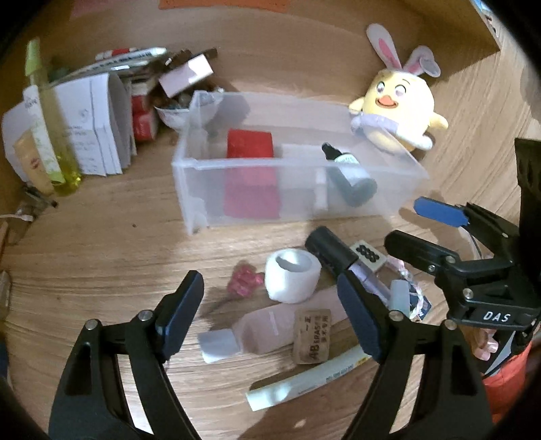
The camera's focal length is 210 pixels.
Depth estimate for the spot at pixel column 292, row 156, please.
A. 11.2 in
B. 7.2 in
A.

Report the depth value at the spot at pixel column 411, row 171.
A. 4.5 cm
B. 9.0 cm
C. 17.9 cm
C.

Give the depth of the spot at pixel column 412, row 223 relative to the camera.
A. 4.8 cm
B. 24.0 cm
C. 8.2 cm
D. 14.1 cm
B.

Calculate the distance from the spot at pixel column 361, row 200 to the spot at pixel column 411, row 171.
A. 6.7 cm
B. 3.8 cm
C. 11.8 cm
A.

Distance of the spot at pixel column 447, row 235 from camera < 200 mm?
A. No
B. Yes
A.

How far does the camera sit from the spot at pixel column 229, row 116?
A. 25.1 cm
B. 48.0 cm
A.

